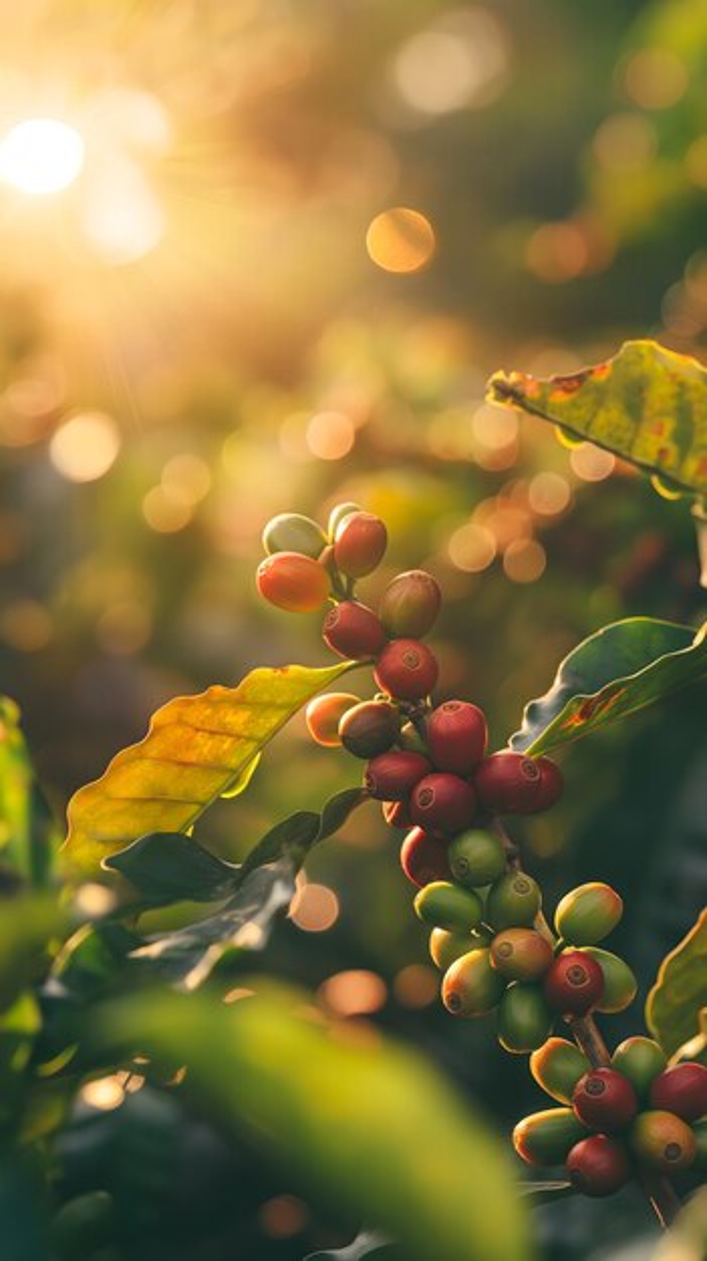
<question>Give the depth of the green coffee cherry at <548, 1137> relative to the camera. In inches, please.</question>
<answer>17 in</answer>
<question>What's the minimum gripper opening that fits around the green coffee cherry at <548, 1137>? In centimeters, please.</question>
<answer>1 cm</answer>
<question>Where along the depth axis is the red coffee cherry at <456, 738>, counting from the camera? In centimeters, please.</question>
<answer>44 cm</answer>
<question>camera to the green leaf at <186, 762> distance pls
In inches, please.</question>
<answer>18 in</answer>
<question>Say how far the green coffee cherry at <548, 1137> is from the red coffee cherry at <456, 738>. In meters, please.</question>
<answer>0.08 m</answer>
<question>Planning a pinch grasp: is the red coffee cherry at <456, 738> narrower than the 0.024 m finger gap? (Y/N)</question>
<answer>Y</answer>
